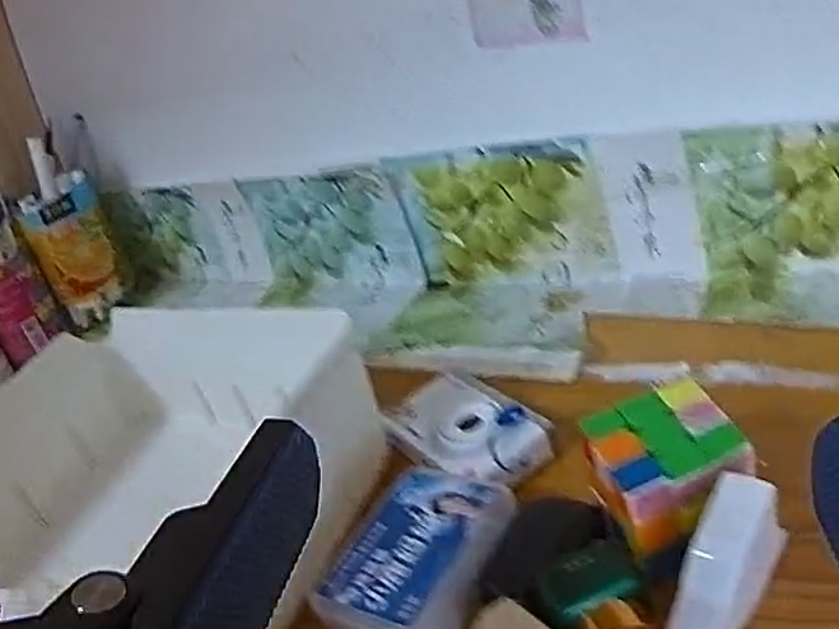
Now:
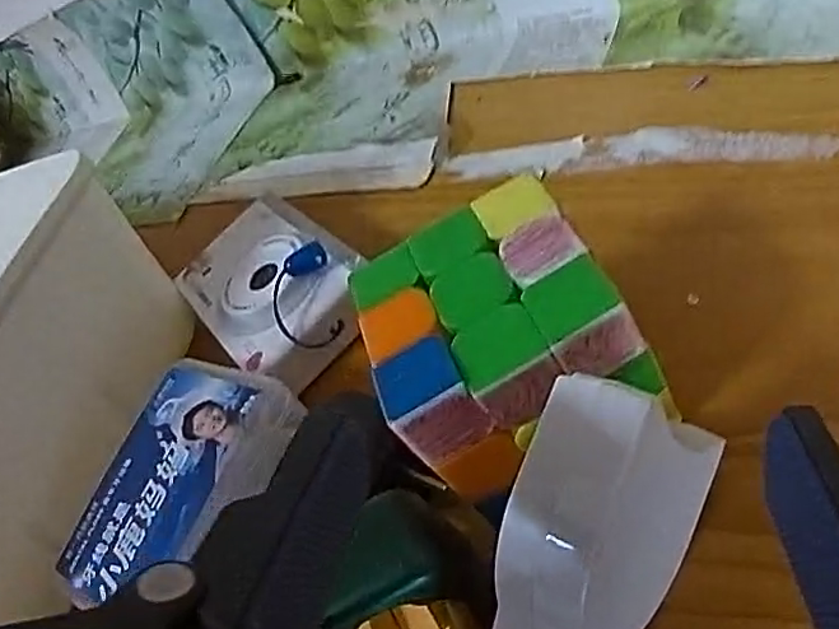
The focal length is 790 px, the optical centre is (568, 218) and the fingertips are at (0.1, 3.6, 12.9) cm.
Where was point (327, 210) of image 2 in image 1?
[505, 388]
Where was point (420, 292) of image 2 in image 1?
[630, 432]
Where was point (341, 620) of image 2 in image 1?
[578, 607]
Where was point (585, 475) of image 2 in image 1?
[739, 520]
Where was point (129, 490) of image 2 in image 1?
[386, 542]
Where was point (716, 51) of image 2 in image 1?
[776, 315]
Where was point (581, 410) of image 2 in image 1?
[740, 489]
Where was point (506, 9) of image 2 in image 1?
[626, 266]
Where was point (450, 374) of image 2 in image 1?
[656, 473]
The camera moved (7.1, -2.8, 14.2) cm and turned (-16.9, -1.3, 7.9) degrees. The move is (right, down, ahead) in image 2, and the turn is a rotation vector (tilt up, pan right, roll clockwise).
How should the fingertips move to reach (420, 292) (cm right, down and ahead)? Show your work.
In image 1: (630, 432)
Lens distortion: small
Corrected for the turn = (630, 432) rotated by (16.9, 1.3, -7.9) degrees = (658, 184)
Parallax in x = 658 - 420 = 238 px
Pixels from centre = 658 - 568 = 90 px
Depth = (focal length * move right - pixels from centre * move ahead) / parallax = (790 * 7.1 - 90 * 14.2) / 238 = (5609 - 1278) / 238 = 4331 / 238 = 18.2 cm
Right of the camera = (x - centre x) * depth / focal length = (420 - 568) * 18.2 / 790 = -3.4 cm
Down from the camera = (y - centre y) * depth / focal length = (292 - 218) * 18.2 / 790 = 1.7 cm
Offset = (right, down, depth) - fingertips = (-3.4, 1.7, 18.2) - (0.1, 3.6, 12.9) = (-3.5, -1.9, 5.3) cm
Between the fingers? no
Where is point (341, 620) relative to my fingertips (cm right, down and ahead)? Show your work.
In image 1: (578, 607)
Lens distortion: too large to triangulate
Depth: about 14.4 cm
Right of the camera: about -4.7 cm
Down from the camera: about 8.3 cm
Offset = (right, down, depth) - fingertips = (-4.7, 8.3, 14.4) - (0.1, 3.6, 12.9) = (-4.8, 4.7, 1.5) cm
Between the fingers? no
